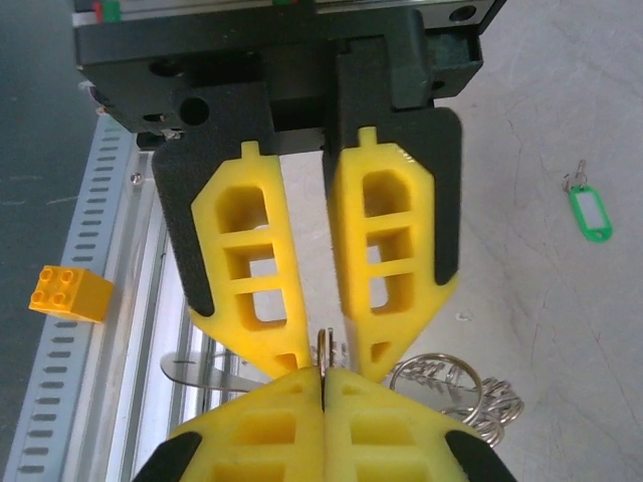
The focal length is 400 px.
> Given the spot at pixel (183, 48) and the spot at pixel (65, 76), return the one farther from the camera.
the spot at pixel (65, 76)
